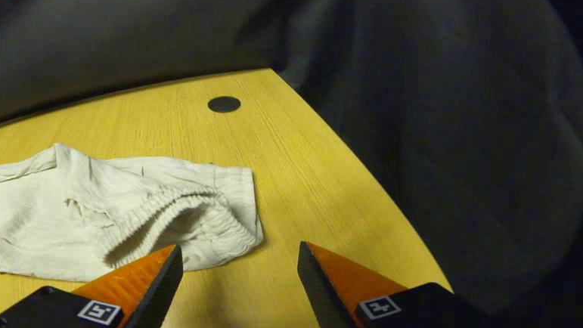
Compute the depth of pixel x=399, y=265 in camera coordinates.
approx. 0.212m
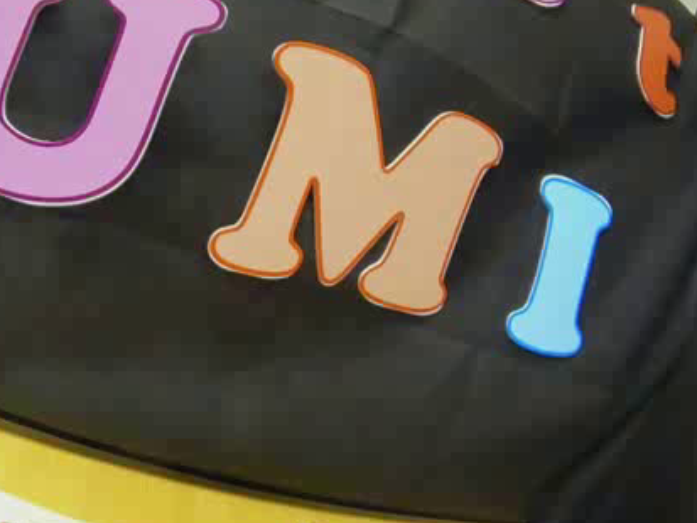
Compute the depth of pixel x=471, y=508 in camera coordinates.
approx. 0.727m
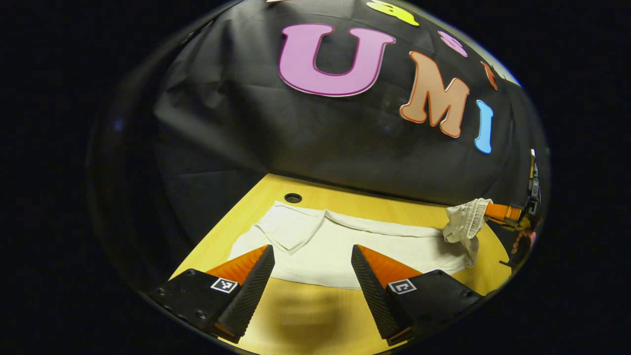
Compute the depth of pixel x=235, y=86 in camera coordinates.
approx. 0.360m
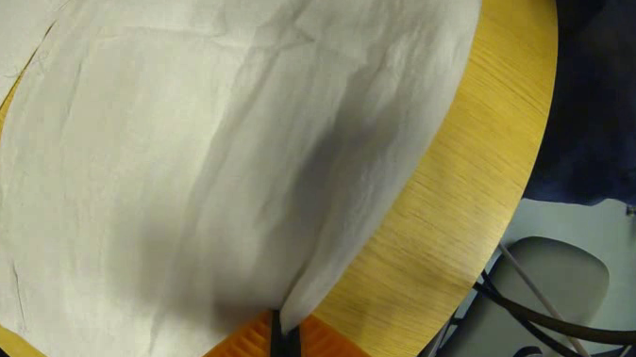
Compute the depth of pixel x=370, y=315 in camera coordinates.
approx. 0.122m
